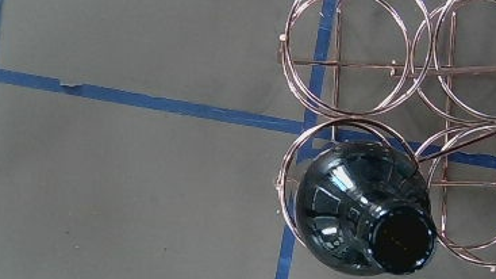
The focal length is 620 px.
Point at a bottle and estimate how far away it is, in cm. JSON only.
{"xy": [348, 183], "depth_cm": 31.3}
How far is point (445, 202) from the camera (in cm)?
48.2
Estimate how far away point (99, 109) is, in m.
0.468
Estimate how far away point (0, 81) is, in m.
0.464
